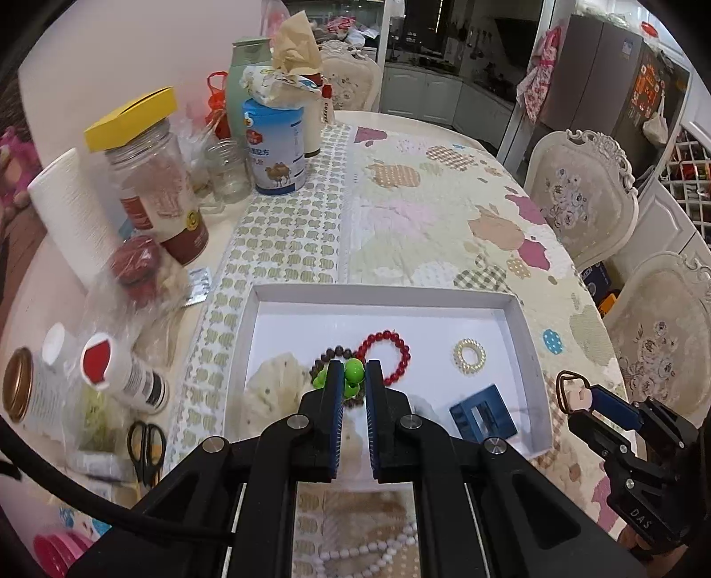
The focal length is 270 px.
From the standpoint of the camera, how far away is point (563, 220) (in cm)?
68.2

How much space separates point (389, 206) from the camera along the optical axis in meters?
0.449

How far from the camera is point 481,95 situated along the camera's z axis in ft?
6.386

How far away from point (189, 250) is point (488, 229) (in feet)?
1.623

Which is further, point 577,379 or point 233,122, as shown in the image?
point 233,122

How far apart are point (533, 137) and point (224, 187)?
6.652ft

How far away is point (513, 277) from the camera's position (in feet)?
1.252

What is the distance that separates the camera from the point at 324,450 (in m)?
0.070

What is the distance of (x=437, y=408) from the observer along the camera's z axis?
0.867 feet

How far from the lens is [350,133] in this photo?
2.048 ft

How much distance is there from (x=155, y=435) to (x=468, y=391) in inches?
14.02

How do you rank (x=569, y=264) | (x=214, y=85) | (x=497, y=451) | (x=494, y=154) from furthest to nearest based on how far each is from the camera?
(x=494, y=154), (x=214, y=85), (x=569, y=264), (x=497, y=451)

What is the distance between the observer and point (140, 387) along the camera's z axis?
0.645 ft

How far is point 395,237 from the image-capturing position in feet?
1.330

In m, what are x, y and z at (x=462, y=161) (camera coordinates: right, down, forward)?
(0.272, -0.348, 0.595)

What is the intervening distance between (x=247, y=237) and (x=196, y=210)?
0.302 feet

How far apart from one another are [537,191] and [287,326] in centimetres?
96.3

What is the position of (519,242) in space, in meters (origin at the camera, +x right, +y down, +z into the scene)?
(0.303, -0.105, 0.434)

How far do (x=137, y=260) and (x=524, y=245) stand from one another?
1.962 ft

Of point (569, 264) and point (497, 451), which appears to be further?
point (569, 264)

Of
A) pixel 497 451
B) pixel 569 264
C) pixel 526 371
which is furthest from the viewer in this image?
pixel 569 264

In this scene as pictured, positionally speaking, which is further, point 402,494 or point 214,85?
point 214,85

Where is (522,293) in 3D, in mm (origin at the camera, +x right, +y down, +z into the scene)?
(256, -8, 366)
